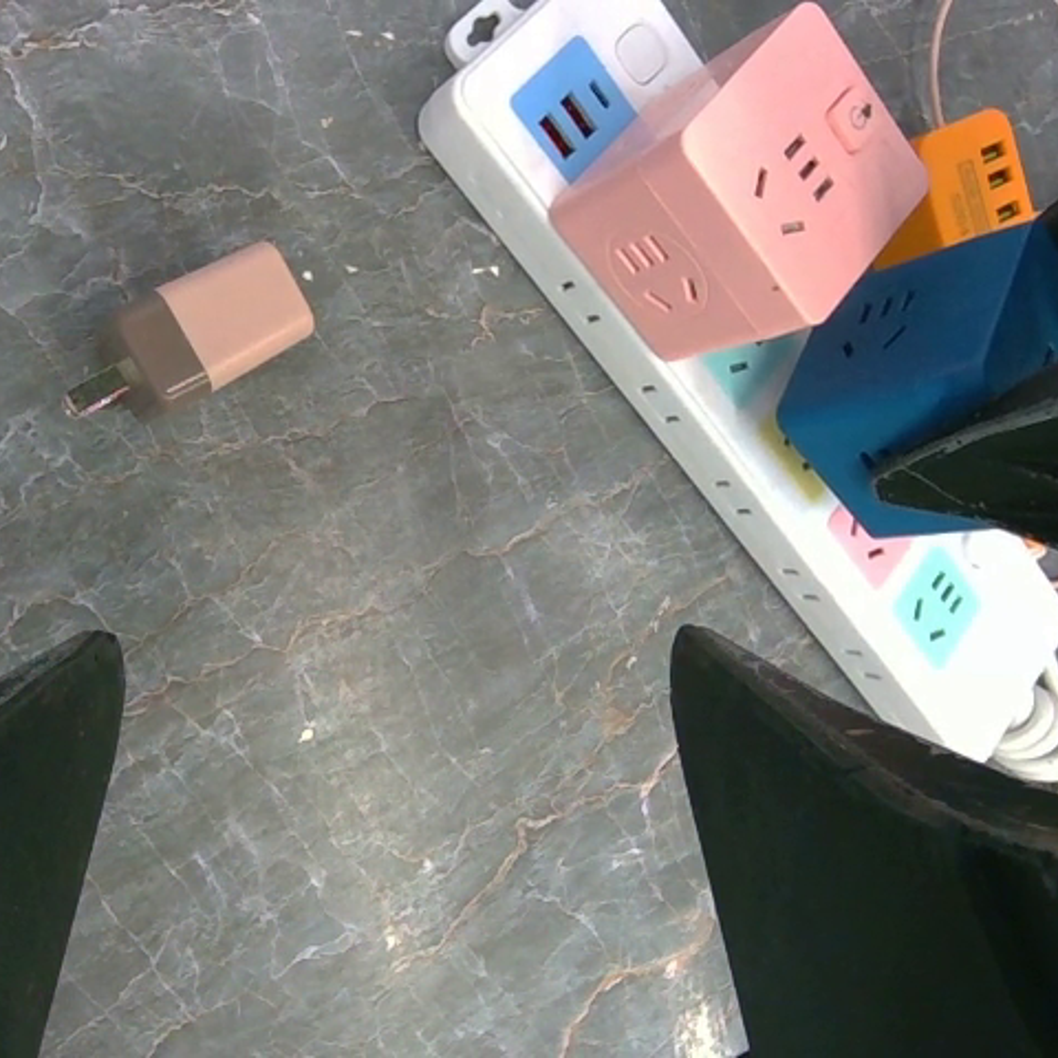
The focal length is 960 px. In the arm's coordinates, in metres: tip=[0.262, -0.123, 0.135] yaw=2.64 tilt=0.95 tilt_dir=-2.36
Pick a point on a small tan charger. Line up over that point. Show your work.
Small tan charger: at (223, 318)
Where the gripper would land: (228, 604)
Offset right in the image: about -0.010 m
Offset up in the image: about 0.070 m
Image right, in the arm's axes = (cos(yaw), sin(yaw)) = (cos(2.64), sin(2.64)) = (-0.877, 0.481)
Image up, in the arm's axes = (-sin(yaw), cos(yaw)) = (-0.481, -0.877)
Move = offset right * image right + offset up * image up = -0.010 * (-0.877, 0.481) + 0.070 * (-0.481, -0.877) = (-0.025, -0.066) m
Goal = tip + move = (0.262, -0.123) + (-0.025, -0.066) = (0.237, -0.189) m
Distance to move = sqrt((-0.025)^2 + (-0.066)^2) = 0.071 m
Lined up before moving (within 0.02 m)? 0.071 >= 0.02, so no
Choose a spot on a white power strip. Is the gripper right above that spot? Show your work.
White power strip: at (937, 618)
Where the gripper would land: (228, 604)
Offset right in the image: about 0.245 m
Offset up in the image: about -0.010 m
Image right, in the arm's axes = (cos(yaw), sin(yaw)) = (cos(2.64), sin(2.64)) = (-0.877, 0.481)
Image up, in the arm's axes = (-sin(yaw), cos(yaw)) = (-0.481, -0.877)
Move = offset right * image right + offset up * image up = 0.245 * (-0.877, 0.481) + (-0.010) * (-0.481, -0.877) = (-0.210, 0.127) m
Goal = tip + move = (0.262, -0.123) + (-0.210, 0.127) = (0.052, 0.004) m
Distance to move = sqrt((-0.210)^2 + 0.127^2) = 0.245 m
Lined up (within 0.02 m)? 0.245 >= 0.02, so no
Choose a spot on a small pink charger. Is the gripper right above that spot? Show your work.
Small pink charger: at (757, 186)
Where the gripper would land: (228, 604)
Offset right in the image: about 0.107 m
Offset up in the image: about 0.101 m
Image right, in the arm's axes = (cos(yaw), sin(yaw)) = (cos(2.64), sin(2.64)) = (-0.877, 0.481)
Image up, in the arm's axes = (-sin(yaw), cos(yaw)) = (-0.481, -0.877)
Move = offset right * image right + offset up * image up = 0.107 * (-0.877, 0.481) + 0.101 * (-0.481, -0.877) = (-0.142, -0.037) m
Goal = tip + move = (0.262, -0.123) + (-0.142, -0.037) = (0.120, -0.160) m
Distance to move = sqrt((-0.142)^2 + (-0.037)^2) = 0.147 m
Lined up (within 0.02 m)? 0.147 >= 0.02, so no
